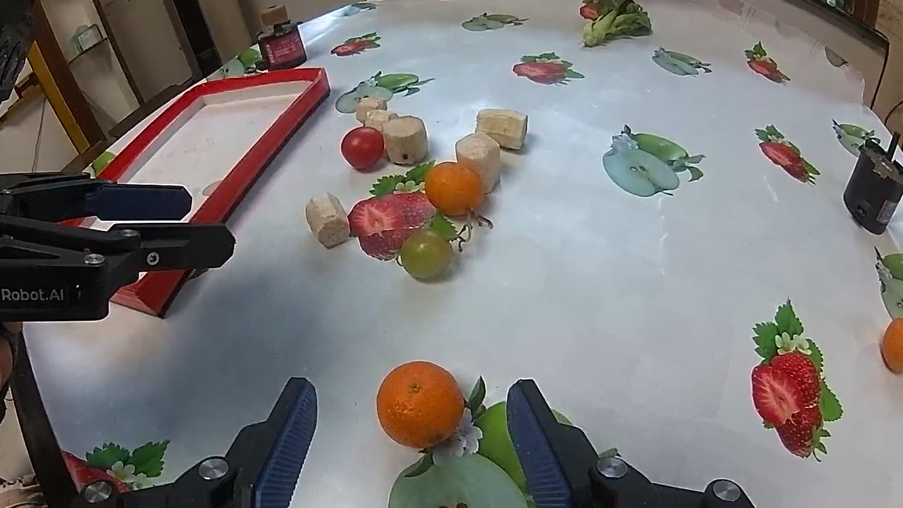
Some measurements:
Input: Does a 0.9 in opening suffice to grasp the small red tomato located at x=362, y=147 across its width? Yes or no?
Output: No
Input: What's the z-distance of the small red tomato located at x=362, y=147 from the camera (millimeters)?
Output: Roughly 294 mm from the viewpoint.
